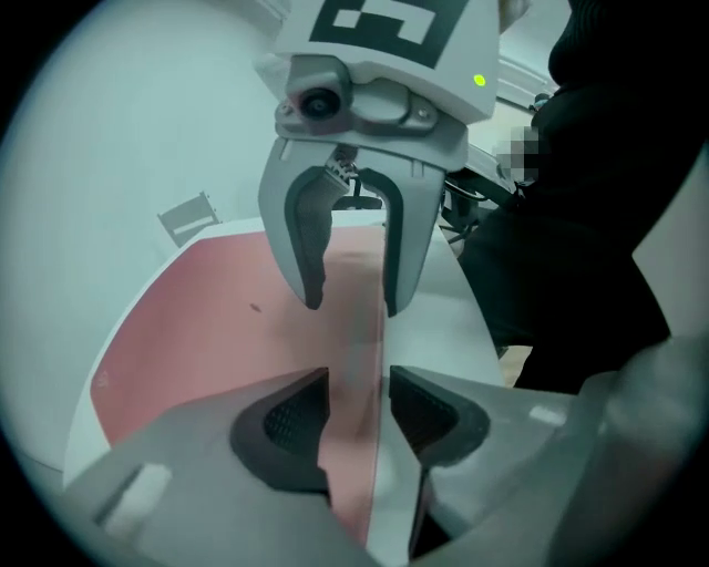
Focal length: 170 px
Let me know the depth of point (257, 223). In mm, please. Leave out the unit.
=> 342
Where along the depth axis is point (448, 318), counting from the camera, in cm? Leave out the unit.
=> 13.8
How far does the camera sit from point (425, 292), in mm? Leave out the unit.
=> 161
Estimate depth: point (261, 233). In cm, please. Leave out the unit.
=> 26.4
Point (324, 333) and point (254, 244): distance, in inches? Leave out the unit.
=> 8.0
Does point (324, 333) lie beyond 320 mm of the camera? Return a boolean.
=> false
